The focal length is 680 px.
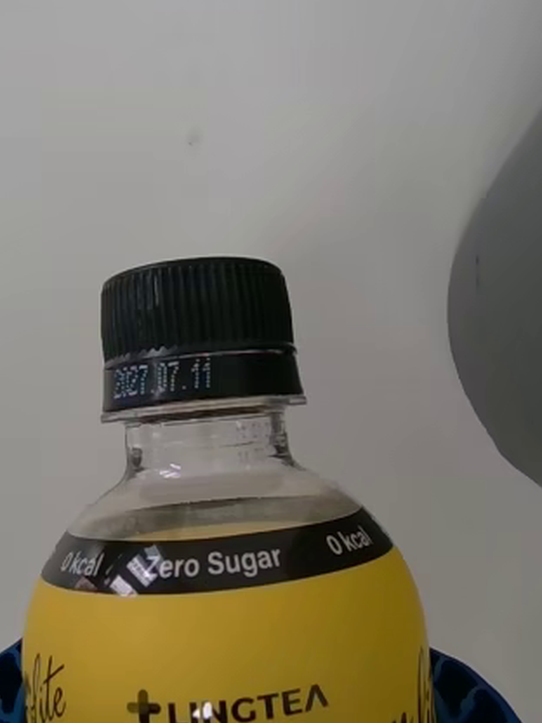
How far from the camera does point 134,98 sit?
10.50 inches

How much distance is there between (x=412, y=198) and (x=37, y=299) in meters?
0.146

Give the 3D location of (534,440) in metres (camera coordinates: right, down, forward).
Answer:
(0.086, 0.026, 0.226)

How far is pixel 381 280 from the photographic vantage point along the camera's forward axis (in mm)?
261

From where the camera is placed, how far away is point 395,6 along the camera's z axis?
0.945 feet

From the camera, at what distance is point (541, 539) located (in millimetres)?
245

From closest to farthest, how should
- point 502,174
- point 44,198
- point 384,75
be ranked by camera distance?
point 502,174 → point 44,198 → point 384,75

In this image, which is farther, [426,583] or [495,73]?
[495,73]

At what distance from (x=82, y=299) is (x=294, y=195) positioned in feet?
0.291

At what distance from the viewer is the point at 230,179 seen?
263mm

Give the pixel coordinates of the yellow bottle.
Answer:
(226, 682)

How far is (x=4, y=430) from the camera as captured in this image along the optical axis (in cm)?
23.3

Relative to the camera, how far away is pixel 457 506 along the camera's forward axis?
0.245 metres

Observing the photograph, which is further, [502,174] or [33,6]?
[33,6]

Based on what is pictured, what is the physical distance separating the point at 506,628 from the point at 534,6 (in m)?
0.246

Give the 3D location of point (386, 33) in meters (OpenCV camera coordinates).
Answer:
(0.046, -0.130, 0.285)

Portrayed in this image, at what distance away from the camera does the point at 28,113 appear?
0.855 feet

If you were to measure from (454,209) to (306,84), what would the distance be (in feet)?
0.247
